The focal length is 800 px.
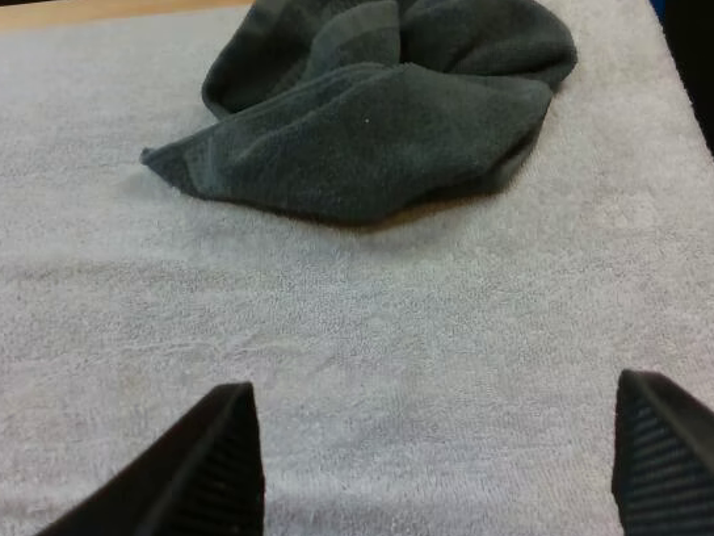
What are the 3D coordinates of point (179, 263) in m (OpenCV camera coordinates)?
(-0.102, -0.003, 0.466)

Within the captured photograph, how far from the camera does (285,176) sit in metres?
0.45

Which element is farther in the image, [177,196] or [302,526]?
[177,196]

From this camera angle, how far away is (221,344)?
16.52 inches

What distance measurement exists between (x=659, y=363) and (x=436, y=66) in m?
0.24

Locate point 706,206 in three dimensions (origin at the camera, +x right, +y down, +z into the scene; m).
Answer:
(0.194, -0.034, 0.438)

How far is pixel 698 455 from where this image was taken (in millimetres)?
90

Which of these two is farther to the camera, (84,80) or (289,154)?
(84,80)

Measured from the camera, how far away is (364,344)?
40.6cm

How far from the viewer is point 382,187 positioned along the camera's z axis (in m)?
0.44

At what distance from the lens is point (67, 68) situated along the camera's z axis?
2.080 ft

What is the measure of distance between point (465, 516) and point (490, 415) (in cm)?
5.0

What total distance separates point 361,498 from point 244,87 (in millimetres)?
295

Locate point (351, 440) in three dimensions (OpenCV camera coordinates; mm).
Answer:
(-3, 80, 370)

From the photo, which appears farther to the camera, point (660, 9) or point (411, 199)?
point (660, 9)

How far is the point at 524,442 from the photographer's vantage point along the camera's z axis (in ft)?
1.17

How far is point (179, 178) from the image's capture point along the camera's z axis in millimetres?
498

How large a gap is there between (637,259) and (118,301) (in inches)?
11.15

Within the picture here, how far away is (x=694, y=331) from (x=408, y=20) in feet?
0.89

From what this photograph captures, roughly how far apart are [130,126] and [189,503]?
51.1cm

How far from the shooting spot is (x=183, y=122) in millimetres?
563
